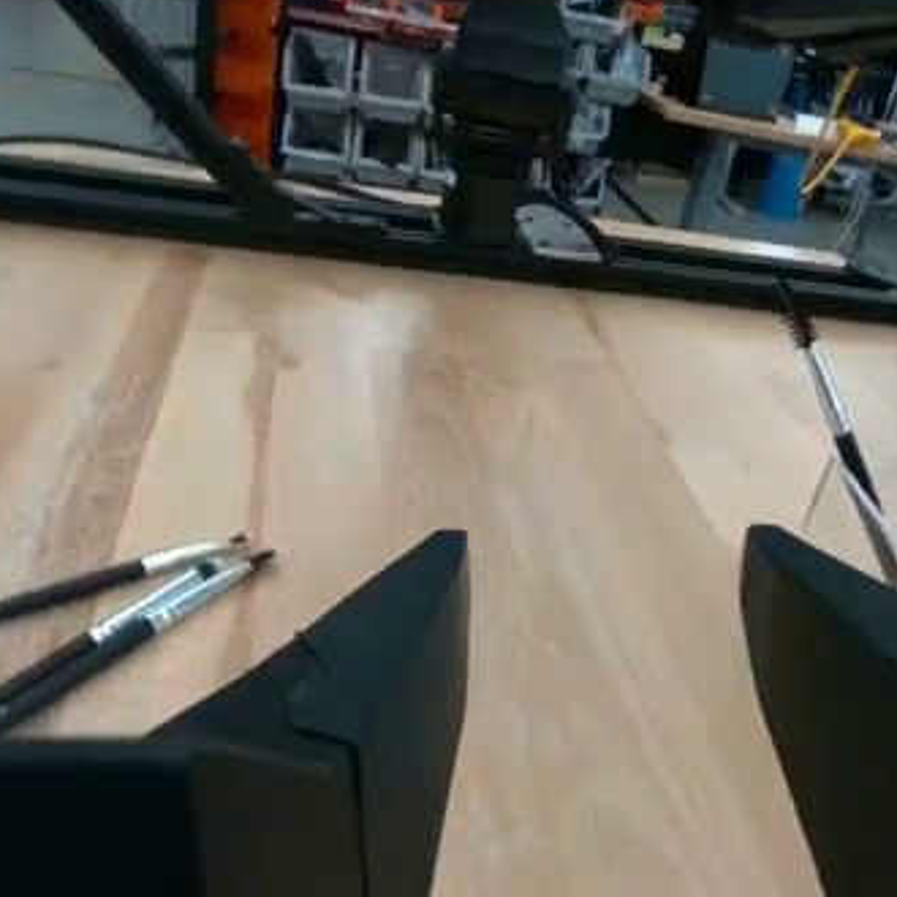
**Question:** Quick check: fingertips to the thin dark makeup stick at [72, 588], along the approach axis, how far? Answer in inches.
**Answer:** 5.4 in or so.

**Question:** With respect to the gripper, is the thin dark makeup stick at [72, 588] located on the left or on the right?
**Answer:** The answer is left.

